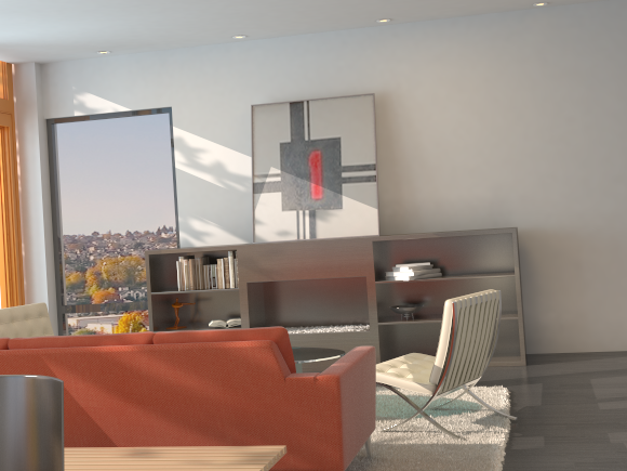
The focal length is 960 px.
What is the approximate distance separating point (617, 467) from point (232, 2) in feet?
15.4

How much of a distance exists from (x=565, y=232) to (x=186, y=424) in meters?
5.20

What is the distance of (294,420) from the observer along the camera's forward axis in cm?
438

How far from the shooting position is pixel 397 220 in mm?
9066

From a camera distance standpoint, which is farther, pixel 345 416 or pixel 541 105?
pixel 541 105

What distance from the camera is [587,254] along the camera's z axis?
869 centimetres

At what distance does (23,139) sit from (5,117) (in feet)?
1.00

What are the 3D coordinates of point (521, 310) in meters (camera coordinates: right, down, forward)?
(1.76, 0.63, 8.17)

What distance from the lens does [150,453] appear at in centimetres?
427

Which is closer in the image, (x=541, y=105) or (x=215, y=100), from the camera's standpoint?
(x=541, y=105)

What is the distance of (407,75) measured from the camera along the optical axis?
9.01 meters

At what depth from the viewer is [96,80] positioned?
31.9 feet

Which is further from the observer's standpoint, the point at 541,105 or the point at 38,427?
the point at 541,105

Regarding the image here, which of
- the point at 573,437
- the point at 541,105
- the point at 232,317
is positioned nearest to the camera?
the point at 573,437

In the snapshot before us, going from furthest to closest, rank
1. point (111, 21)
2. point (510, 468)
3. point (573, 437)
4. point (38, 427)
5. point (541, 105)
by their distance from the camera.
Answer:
point (541, 105), point (111, 21), point (573, 437), point (510, 468), point (38, 427)

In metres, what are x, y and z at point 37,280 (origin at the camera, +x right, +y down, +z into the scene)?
(-2.82, 0.46, 9.79)

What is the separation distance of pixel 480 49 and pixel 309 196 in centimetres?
209

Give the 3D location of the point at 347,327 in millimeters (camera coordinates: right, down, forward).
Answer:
(301, 809, 8518)

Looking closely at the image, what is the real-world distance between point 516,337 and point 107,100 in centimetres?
465

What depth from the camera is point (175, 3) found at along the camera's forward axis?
7.62 meters

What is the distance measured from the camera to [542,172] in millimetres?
8759

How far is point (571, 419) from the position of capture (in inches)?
237

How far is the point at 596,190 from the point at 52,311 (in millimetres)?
5485
